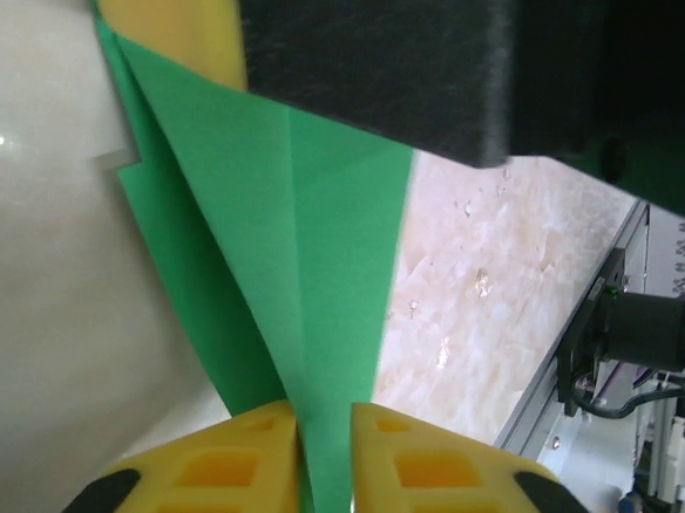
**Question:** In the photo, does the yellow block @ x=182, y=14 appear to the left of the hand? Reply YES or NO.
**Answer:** YES

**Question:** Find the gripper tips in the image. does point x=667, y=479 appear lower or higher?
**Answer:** lower

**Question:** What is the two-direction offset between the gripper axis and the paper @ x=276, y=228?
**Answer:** 0.9 centimeters left, 4.0 centimeters up

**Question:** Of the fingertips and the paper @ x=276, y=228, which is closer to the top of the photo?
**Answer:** the paper @ x=276, y=228

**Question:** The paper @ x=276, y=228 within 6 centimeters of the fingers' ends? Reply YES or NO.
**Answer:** YES

